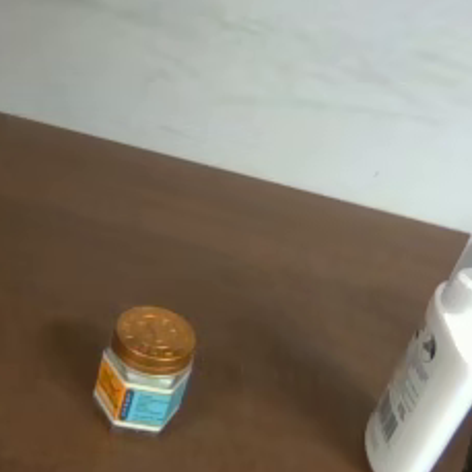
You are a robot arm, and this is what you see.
Prompt: To separate the small gold-lidded jar near [145, 374] from the white bottle near [456, 349] by inserting the gripper between them, on which side of the white bottle near [456, 349] does it enter in the image, left or right?
Response: Left

Prompt: Seen from the reverse side of a transparent slide of this photo, which side of the white bottle near [456, 349] is the small gold-lidded jar near [145, 374] on: left or right?
Response: Right

